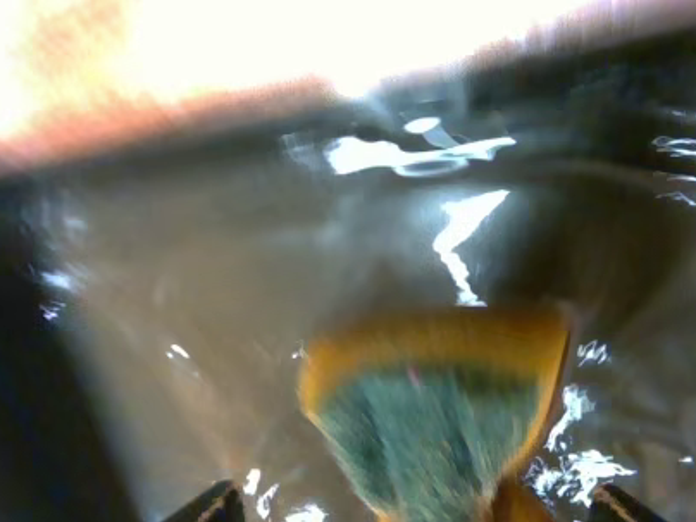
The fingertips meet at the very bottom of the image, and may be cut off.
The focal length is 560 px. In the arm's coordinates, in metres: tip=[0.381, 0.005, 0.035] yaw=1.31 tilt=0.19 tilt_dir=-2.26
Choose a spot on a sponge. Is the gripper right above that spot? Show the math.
Sponge: at (445, 405)
Spot straight below the gripper: (444, 393)
Error right in the picture ≈ 0.004 m
Error up in the picture ≈ 0.013 m, after correcting for the viewing angle (in raw pixels, the point is below the landing spot)
Picture right, in the arm's axes = (cos(yaw), sin(yaw)) = (cos(1.31), sin(1.31)) = (0.258, 0.966)
Picture up, in the arm's axes = (-sin(yaw), cos(yaw)) = (-0.966, 0.258)
Move = error right * picture right + error up * picture up = 0.004 * (0.258, 0.966) + 0.013 * (-0.966, 0.258) = (-0.012, 0.007) m
New position = tip + move = (0.381, 0.005) + (-0.012, 0.007) = (0.369, 0.012) m
Distance to move = sqrt((-0.012)^2 + 0.007^2) = 0.014 m
Lined up (within 0.02 m)? 0.014 < 0.02, so yes
